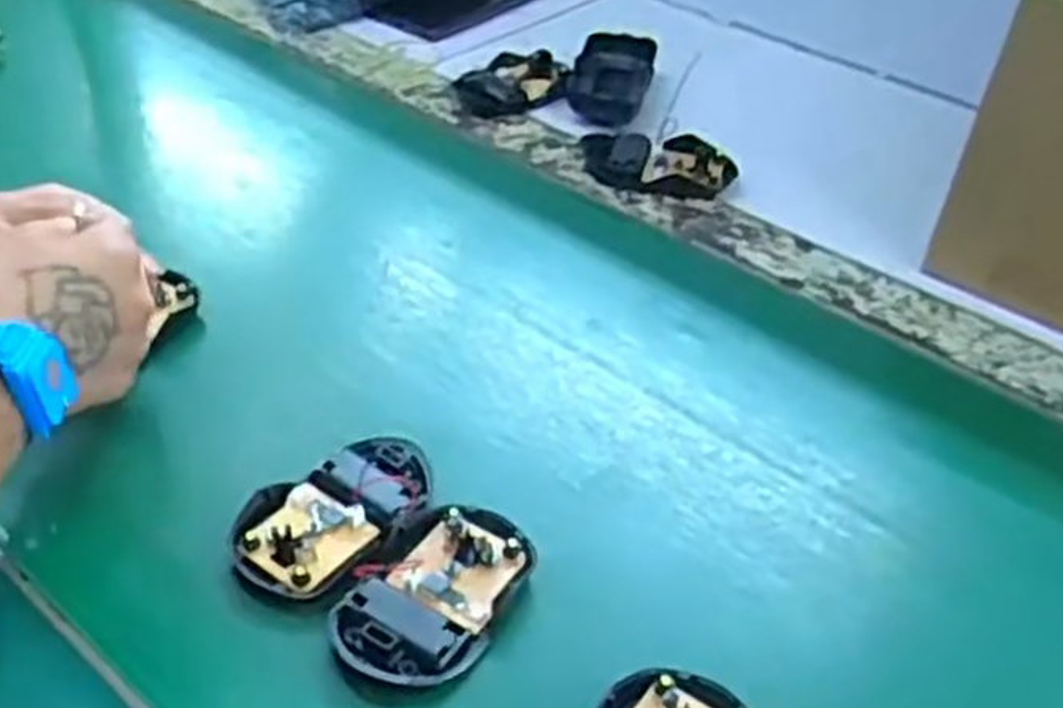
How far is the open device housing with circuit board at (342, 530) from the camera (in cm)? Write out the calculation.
Edge pixels: (233, 570), (431, 470)
True size ≈ 9.6 cm
Apparent size = √((431 − 233)² + (570 − 470)²) = 222 px
Focal length ≈ 1120 px
Distance = focal length × true size ÷ apparent size = 1120 × 9.6 ÷ 222 = 48.4 cm
